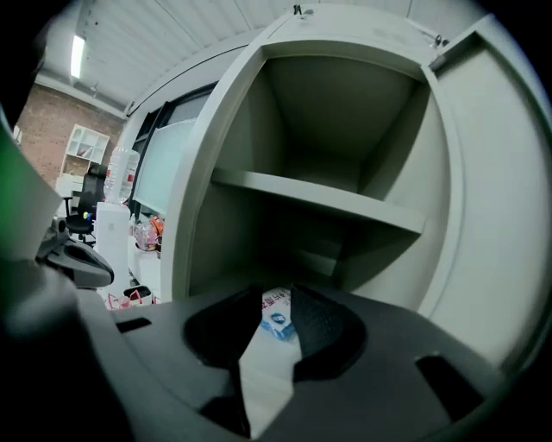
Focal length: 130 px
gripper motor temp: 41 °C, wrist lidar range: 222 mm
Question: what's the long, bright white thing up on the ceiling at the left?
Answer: a ceiling light

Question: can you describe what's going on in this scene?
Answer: a dark gripper is holding a small item with white, blue and red on it in front of a pale cabinet with a shelf inside. off to the left there's a room with a brick wall, a black office chair, a white shelving unit and a big clear water bottle.

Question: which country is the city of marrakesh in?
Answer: marrakesh is in morocco.

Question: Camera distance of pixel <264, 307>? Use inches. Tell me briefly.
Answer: Approximately 7.2 inches.

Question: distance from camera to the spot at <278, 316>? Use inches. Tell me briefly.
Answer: It's about 6.7 inches away.

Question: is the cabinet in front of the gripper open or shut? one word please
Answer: open

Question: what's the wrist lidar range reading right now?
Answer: the wrist lidar is reading 222 mm.

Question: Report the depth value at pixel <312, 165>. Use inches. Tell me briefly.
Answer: Estimated at 19.0 inches.

